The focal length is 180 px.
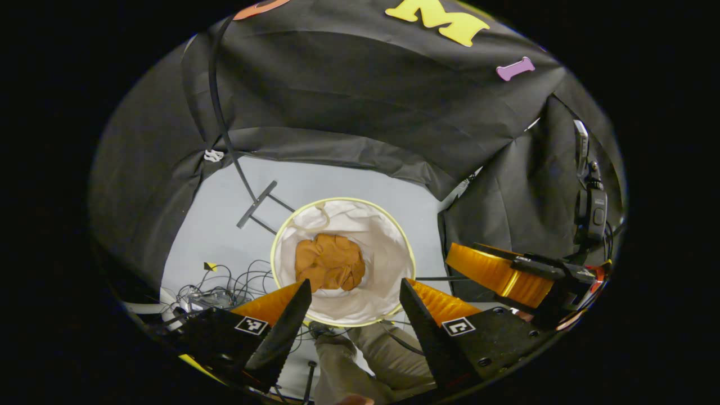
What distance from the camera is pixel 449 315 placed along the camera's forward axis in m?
0.084

